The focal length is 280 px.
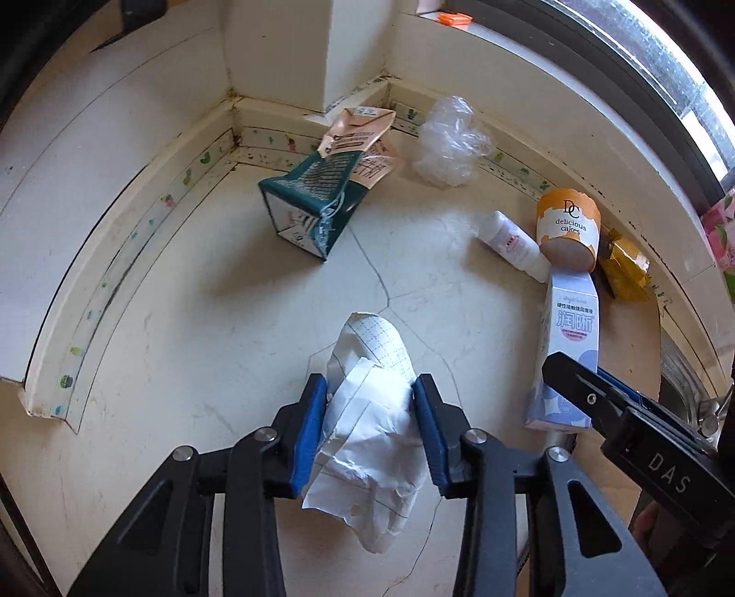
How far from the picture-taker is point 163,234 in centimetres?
15.1

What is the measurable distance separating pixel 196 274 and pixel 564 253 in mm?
242

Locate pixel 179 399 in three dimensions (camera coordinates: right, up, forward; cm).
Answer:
(-10.0, -4.7, 12.3)

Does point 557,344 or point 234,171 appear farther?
point 234,171

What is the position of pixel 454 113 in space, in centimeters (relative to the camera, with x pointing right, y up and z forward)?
(5.9, 13.1, 14.7)

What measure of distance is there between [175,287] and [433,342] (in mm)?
157

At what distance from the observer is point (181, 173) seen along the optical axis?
0.493ft

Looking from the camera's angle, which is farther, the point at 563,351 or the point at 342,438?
the point at 563,351

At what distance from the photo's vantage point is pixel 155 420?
4.55 inches

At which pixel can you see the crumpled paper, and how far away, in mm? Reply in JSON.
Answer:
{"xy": [372, 413], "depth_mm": 96}

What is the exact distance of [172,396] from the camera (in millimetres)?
123

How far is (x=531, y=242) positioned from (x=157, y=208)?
25.5 centimetres

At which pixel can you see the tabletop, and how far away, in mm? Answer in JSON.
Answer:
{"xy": [193, 349], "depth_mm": 133}

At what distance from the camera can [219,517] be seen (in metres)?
0.105

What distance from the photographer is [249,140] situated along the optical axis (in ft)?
0.583

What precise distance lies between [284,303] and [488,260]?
13.7 cm

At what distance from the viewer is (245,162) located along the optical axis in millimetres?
179

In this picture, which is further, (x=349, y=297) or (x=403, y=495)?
(x=349, y=297)

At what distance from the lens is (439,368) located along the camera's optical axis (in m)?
0.151
